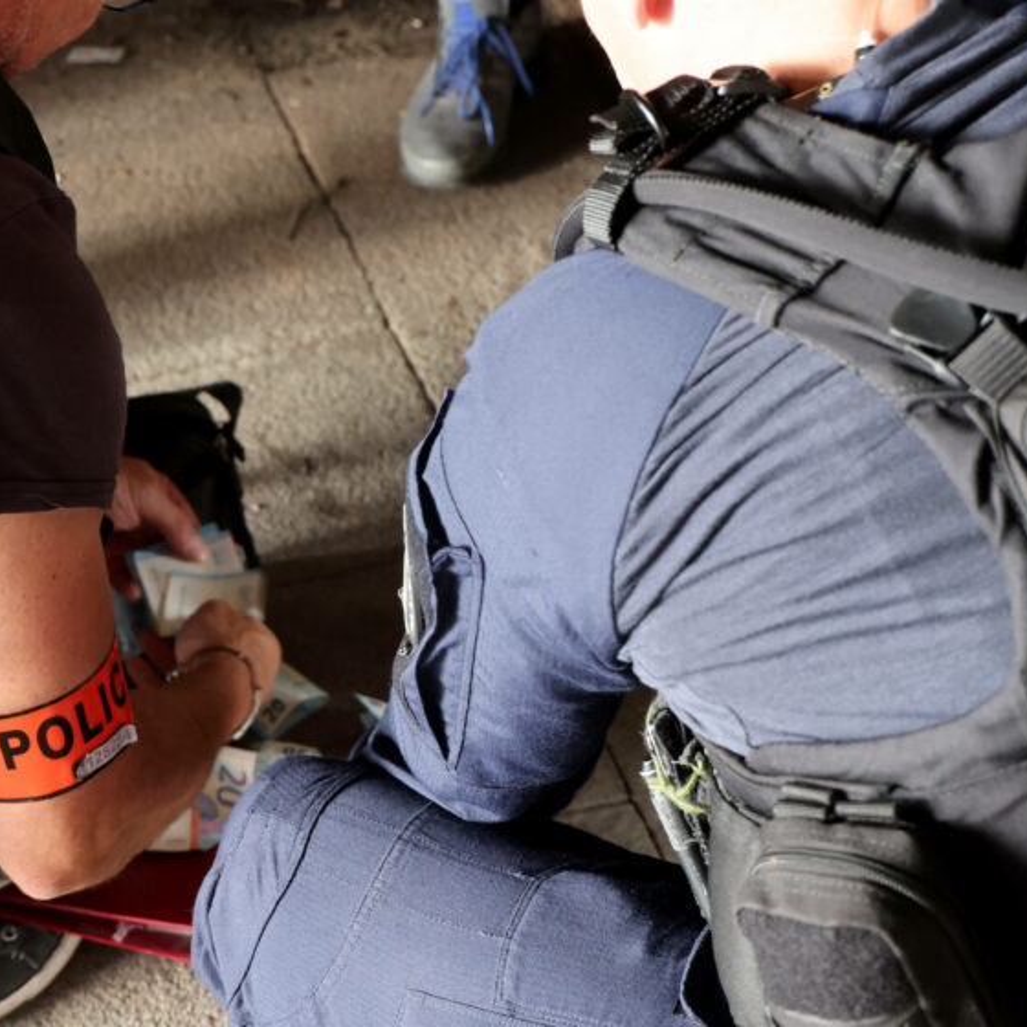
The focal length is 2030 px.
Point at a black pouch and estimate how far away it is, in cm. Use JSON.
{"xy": [197, 452], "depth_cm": 175.5}
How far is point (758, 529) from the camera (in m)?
0.967
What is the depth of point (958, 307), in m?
0.903
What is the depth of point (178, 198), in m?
2.291
